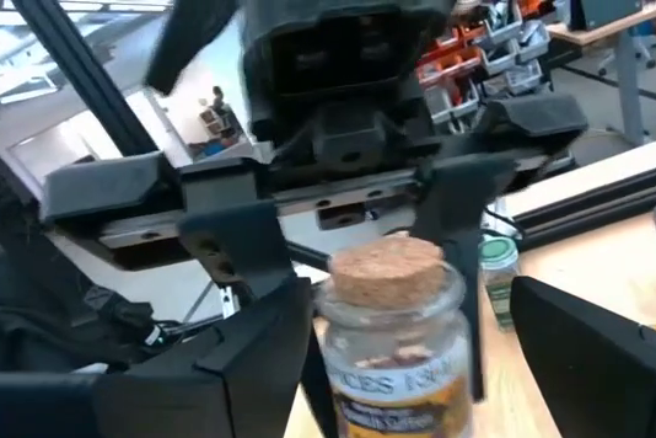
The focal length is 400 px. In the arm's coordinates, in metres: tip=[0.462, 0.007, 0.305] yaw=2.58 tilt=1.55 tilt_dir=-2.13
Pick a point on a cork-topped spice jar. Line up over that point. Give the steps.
Cork-topped spice jar: pixel (390, 297)
Where the gripper would land: (410, 291)
Error right in the picture ~ -0.003 m
Error up in the picture ~ -0.014 m
Picture right, in the arm's axes = (cos(yaw), sin(yaw)) = (cos(2.58), sin(2.58)) = (-0.846, 0.533)
Picture up, in the arm's axes = (-sin(yaw), cos(yaw)) = (-0.533, -0.846)
Move = error right * picture right + error up * picture up = -0.003 * (-0.846, 0.533) + (-0.014) * (-0.533, -0.846) = (0.010, 0.010) m
Target = tip + move = (0.462, 0.007) + (0.010, 0.010) = (0.472, 0.017) m
Distance to move = sqrt(0.010**2 + 0.010**2) = 0.014 m
Lined up to begin with (within 0.02 m)? 0.014 < 0.02, so yes
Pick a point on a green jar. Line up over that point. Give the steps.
Green jar: pixel (499, 254)
Where the gripper would land: (410, 291)
Error right in the picture ~ 0.064 m
Error up in the picture ~ 0.287 m
Picture right, in the arm's axes = (cos(yaw), sin(yaw)) = (cos(2.58), sin(2.58)) = (-0.846, 0.533)
Picture up, in the arm's axes = (-sin(yaw), cos(yaw)) = (-0.533, -0.846)
Move = error right * picture right + error up * picture up = 0.064 * (-0.846, 0.533) + 0.287 * (-0.533, -0.846) = (-0.207, -0.209) m
Target = tip + move = (0.462, 0.007) + (-0.207, -0.209) = (0.255, -0.202) m
Distance to move = sqrt((-0.207)**2 + (-0.209)**2) = 0.294 m
Lined up to begin with (within 0.02 m)? 0.294 >= 0.02, so no
